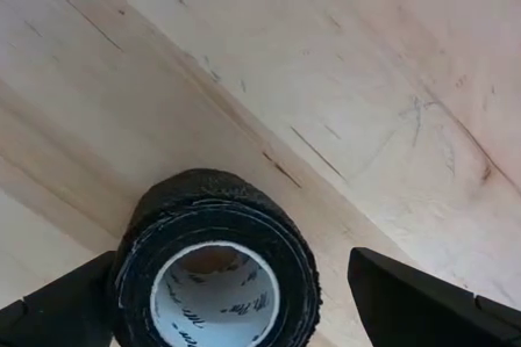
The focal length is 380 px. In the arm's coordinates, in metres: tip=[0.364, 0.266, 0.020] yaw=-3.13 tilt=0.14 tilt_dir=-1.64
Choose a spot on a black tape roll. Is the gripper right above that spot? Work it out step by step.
Black tape roll: pixel (202, 208)
Spot straight below the gripper: (246, 270)
Error right in the image ≈ -0.012 m
Error up in the image ≈ 0.024 m
Image right, in the arm's axes = (cos(yaw), sin(yaw)) = (cos(-3.13), sin(-3.13)) = (-1.000, -0.012)
Image up, in the arm's axes = (-sin(yaw), cos(yaw)) = (0.012, -1.000)
Move = error right · image right + error up · image up = -0.012 · (-1.000, -0.012) + 0.024 · (0.012, -1.000) = (0.012, -0.024) m
Goal = tip + move = (0.364, 0.266) + (0.012, -0.024) = (0.376, 0.242) m
Distance to move = √(0.012² + (-0.024)²) = 0.027 m
Lined up (within 0.02 m)? 0.027 ≥ 0.02, so no
